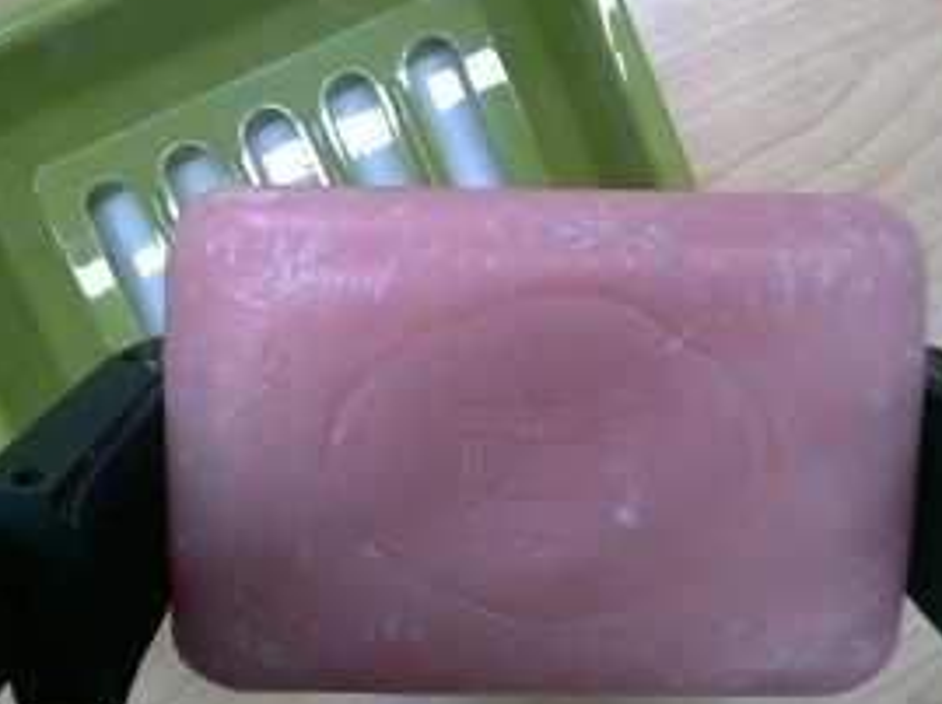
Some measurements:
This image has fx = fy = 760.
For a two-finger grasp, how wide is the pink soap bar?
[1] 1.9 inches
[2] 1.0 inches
1
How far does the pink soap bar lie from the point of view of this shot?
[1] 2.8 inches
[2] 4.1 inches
1
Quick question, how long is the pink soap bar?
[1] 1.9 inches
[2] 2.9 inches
2
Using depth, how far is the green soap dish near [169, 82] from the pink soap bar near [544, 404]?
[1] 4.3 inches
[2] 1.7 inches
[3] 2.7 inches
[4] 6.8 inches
1
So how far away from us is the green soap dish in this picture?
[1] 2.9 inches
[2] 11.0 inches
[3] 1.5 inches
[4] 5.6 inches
4
